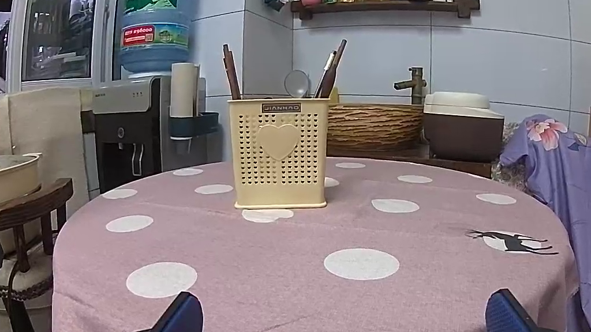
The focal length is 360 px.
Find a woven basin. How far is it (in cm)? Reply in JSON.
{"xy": [354, 126], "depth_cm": 102.9}
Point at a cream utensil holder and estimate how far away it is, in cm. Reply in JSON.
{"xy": [277, 136], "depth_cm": 47.3}
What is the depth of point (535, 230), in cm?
41.2
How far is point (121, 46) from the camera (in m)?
0.940
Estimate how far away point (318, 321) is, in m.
0.240
